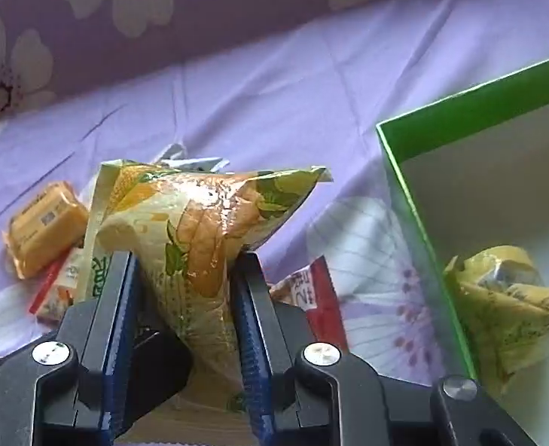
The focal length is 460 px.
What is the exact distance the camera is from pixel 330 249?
30.2 centimetres

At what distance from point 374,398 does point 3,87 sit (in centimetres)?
72.1

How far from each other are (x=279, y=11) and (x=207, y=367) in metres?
0.490

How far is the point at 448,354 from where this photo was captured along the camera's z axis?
209 millimetres

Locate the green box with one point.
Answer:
(421, 212)

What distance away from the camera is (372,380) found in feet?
0.259

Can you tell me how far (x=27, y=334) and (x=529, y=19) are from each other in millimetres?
523

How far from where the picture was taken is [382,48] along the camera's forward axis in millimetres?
408

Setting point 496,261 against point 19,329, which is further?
point 19,329

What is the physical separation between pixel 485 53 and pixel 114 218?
35.6 cm

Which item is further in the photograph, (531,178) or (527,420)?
(531,178)

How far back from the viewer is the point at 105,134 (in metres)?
0.473

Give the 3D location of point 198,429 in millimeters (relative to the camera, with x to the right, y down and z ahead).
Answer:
(-19, 61, 124)

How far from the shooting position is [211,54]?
508 millimetres

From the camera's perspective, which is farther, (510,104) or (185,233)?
(510,104)

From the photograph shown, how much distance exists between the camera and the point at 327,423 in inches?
2.93

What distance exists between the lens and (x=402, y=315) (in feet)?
0.855

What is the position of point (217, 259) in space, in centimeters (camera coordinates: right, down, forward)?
(-1.3, 0.8, 10.5)
